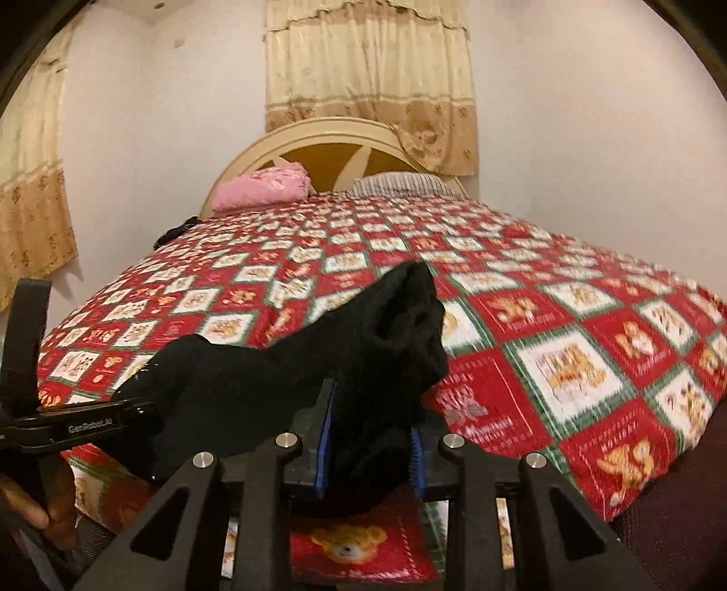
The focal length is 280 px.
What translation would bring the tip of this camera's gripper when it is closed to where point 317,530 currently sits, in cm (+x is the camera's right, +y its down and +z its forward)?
(-3.2, 10.2, 0.7)

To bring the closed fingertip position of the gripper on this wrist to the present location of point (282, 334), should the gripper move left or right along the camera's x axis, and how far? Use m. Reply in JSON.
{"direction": "left", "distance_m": 0.100}

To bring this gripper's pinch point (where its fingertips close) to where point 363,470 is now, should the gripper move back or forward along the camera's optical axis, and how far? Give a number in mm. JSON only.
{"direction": "back", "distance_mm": 30}

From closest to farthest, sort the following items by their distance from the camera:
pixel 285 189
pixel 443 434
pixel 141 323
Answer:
pixel 443 434, pixel 141 323, pixel 285 189

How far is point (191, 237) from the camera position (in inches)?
40.69

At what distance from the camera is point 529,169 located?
1.414m

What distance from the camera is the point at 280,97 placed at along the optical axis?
1.399m

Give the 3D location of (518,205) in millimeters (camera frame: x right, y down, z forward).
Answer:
(1090, -770, 1688)

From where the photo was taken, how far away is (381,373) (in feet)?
0.324

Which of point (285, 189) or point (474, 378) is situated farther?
point (285, 189)

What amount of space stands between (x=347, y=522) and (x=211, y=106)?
7.559 feet

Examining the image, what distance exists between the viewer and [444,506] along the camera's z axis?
13.8 cm

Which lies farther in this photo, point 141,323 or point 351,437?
point 141,323

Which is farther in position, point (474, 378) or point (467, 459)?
point (474, 378)

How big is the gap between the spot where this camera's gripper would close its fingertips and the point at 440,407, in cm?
8.3

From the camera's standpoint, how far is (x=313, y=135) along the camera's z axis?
1540mm

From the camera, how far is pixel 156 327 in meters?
0.375

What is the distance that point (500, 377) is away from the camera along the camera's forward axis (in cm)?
19.8

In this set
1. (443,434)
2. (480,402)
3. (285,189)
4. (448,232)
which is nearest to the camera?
(443,434)

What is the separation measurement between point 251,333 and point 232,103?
1.977 meters

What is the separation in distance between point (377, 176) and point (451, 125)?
67.8 cm

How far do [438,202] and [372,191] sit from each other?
0.451 m

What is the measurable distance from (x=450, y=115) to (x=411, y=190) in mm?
709

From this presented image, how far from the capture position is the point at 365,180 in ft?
4.999

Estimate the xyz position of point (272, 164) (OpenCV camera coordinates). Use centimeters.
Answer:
(-62.0, -98.8, 160.5)

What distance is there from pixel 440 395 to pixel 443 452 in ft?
0.423

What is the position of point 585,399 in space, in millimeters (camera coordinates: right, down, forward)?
(165, 65, 154)
